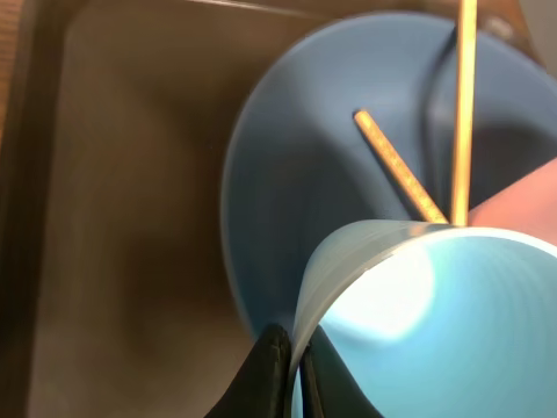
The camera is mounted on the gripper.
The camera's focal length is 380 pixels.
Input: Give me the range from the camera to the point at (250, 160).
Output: 15.0 cm
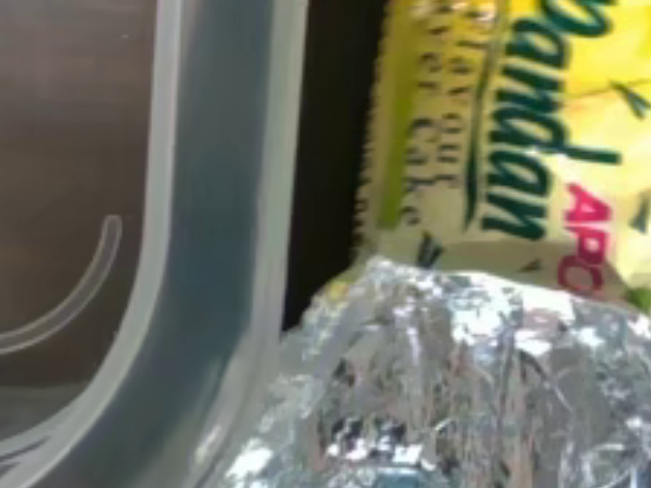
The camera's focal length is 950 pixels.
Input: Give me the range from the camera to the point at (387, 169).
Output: 14.3 cm
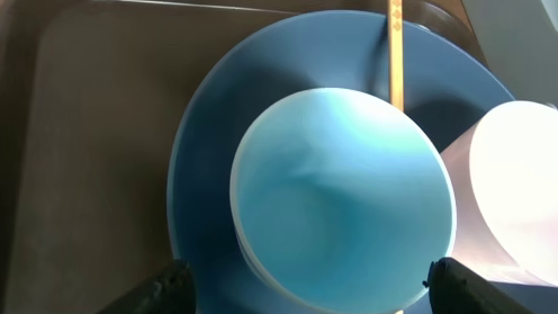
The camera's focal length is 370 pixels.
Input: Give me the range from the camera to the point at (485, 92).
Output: 20.7 cm
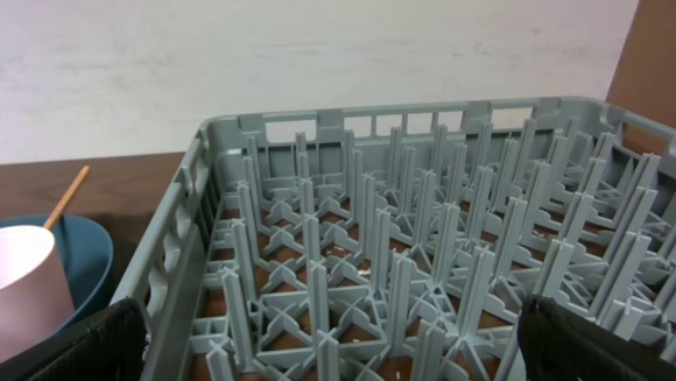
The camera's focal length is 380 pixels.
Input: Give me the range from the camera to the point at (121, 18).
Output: 49.5 cm
